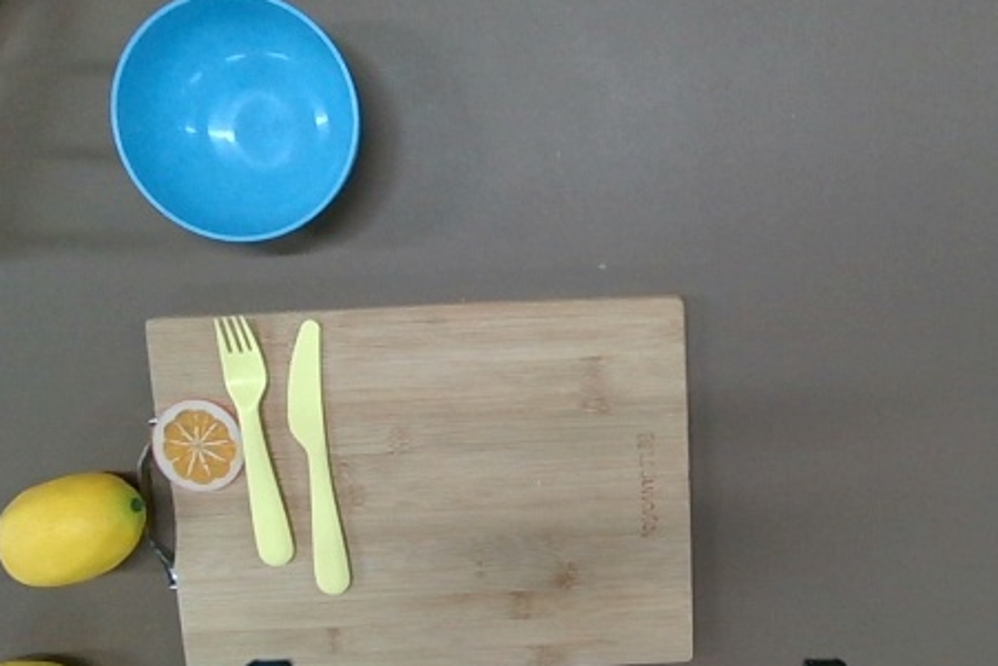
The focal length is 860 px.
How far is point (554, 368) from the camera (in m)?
0.529
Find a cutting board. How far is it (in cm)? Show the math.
Pixel: (512, 472)
Endpoints: (173, 498), (686, 479)
Size in the image = √((686 - 173)² + (498 - 479)²) = 513 px
True size ≈ 32.2 cm
Depth = focal length × true size / size in the image = 860 × 32.2 / 513 = 54.0 cm
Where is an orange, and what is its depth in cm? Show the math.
Pixel: (195, 443)
Endpoints: (198, 401), (198, 490)
Size in the image = 490 - 401 = 89 px
True size ≈ 5.6 cm
Depth = focal length × true size / size in the image = 860 × 5.6 / 89 = 54.1 cm
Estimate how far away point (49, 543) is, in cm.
49.6
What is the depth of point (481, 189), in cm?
52.7
